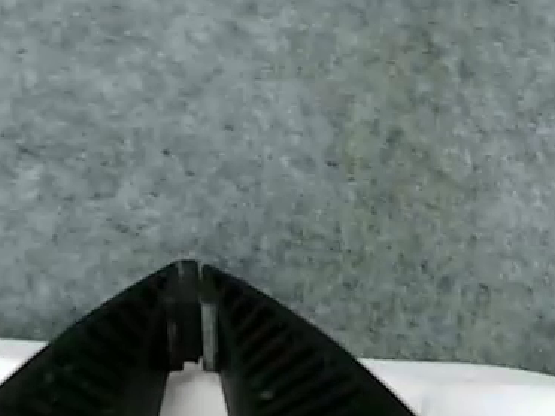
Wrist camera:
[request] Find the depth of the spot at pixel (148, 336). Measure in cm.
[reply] 10.9 centimetres
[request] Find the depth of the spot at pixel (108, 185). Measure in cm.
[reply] 13.7 centimetres
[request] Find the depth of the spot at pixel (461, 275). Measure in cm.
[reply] 15.4 centimetres
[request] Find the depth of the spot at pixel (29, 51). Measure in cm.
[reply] 13.6 centimetres
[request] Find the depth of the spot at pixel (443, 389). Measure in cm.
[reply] 14.0 centimetres
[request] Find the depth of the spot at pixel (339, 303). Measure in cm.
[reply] 14.6 centimetres
